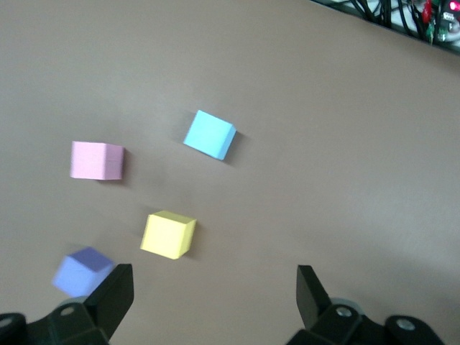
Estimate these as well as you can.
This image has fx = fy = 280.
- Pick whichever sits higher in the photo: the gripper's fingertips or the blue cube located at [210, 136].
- The blue cube located at [210, 136]
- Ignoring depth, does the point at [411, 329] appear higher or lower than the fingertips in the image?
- Lower
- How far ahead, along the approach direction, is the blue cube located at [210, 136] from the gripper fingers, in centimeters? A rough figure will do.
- 29 cm
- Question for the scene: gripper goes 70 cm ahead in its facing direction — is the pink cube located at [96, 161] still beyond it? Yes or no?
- No
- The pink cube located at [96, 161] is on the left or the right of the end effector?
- Left
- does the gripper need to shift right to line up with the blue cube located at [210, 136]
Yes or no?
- No
